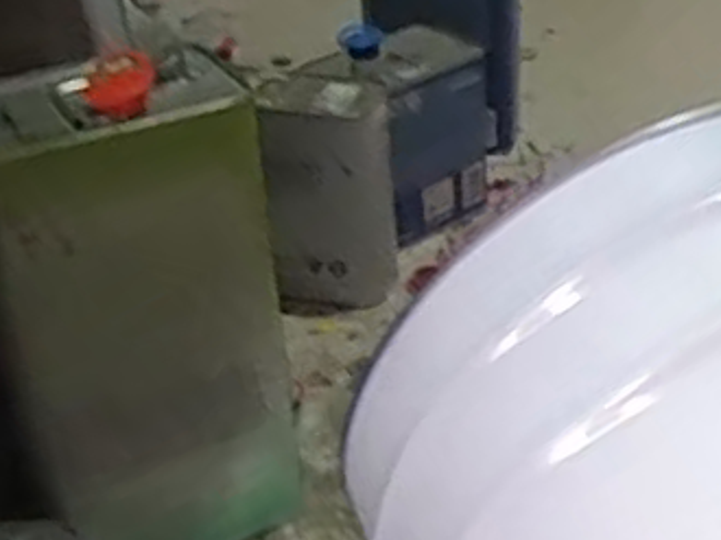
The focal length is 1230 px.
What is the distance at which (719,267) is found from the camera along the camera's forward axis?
14.08 inches

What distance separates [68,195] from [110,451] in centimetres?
18.2

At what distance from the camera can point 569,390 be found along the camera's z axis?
35.8cm

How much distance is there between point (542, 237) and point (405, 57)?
746 millimetres

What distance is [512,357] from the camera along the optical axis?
1.231 ft

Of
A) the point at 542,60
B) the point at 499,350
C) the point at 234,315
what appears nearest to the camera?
the point at 499,350

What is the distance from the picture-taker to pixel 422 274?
1.112 m

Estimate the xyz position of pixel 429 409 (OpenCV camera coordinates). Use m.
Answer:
(0.023, 0.046, 0.400)

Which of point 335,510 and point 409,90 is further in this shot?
point 409,90

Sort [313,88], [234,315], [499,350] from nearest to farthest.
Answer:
[499,350], [234,315], [313,88]

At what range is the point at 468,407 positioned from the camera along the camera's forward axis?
0.383 metres

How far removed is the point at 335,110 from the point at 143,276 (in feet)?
1.059

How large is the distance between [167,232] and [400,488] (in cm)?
35.7

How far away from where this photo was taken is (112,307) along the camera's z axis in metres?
0.746

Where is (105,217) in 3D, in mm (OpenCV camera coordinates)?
(-141, -29, 710)

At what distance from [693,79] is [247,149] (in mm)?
954

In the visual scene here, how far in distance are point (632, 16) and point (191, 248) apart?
1015 millimetres

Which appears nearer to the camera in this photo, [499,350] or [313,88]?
[499,350]

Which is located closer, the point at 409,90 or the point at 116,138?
the point at 116,138

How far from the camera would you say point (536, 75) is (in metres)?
1.484

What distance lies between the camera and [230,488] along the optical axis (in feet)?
2.699

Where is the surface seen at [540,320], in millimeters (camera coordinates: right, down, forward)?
(56, 15, 375)

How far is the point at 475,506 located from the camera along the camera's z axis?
1.226ft
